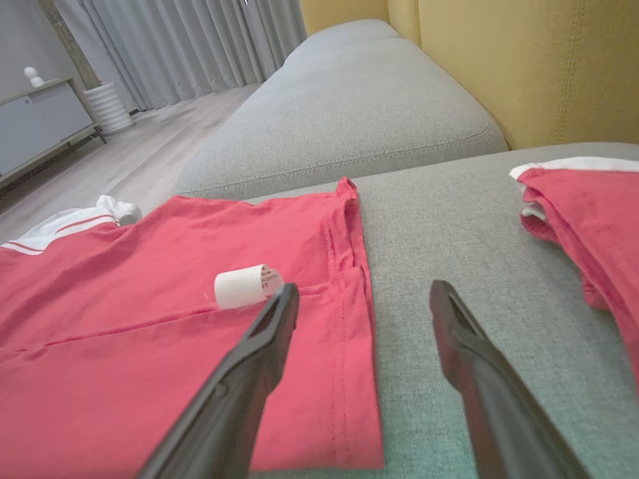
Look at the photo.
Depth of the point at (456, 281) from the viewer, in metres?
0.176 m.
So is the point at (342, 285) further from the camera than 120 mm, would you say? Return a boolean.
True
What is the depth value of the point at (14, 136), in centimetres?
211.1 cm.
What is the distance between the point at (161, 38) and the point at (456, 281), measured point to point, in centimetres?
398.1 cm.
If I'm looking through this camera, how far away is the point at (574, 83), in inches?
14.3 in.
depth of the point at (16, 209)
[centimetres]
195.9 cm.
